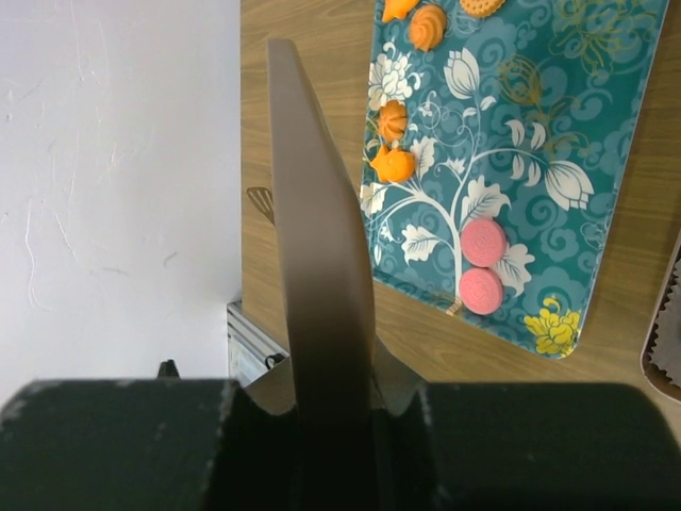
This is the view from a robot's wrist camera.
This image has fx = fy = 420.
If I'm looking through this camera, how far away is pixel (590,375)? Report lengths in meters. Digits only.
0.335
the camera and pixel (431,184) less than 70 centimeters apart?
Yep.
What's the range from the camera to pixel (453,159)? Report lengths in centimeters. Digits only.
39.6
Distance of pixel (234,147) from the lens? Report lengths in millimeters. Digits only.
788
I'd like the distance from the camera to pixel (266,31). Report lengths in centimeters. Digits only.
62.5
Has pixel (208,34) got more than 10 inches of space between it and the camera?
Yep.
